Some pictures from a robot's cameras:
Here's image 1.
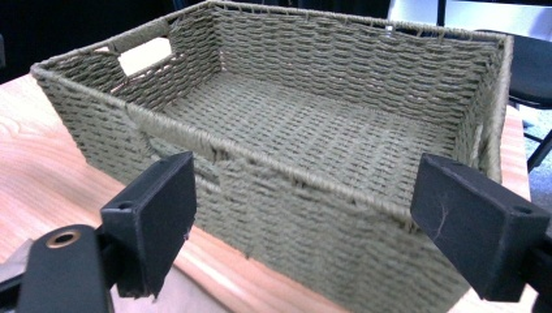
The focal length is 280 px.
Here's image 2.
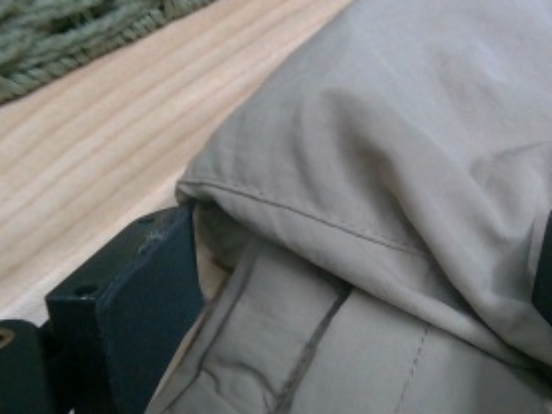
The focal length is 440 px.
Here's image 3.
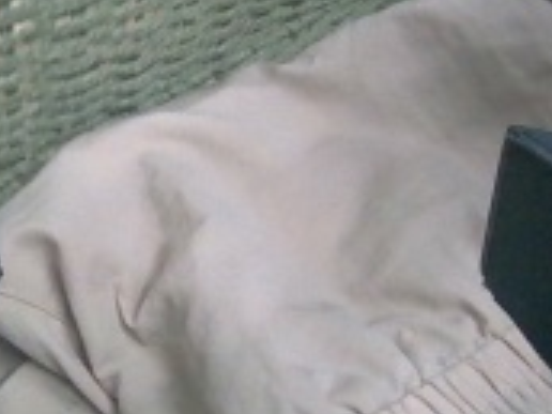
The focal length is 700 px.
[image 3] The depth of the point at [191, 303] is 19.2 centimeters.
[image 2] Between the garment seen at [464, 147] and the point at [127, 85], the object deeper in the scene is the point at [127, 85].
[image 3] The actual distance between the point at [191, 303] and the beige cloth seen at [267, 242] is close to 5.1 centimeters.
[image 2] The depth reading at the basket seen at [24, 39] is 11.8 centimeters.
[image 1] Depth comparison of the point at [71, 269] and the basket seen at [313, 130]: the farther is the basket seen at [313, 130].
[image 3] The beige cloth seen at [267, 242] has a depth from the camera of 23.5 centimeters.
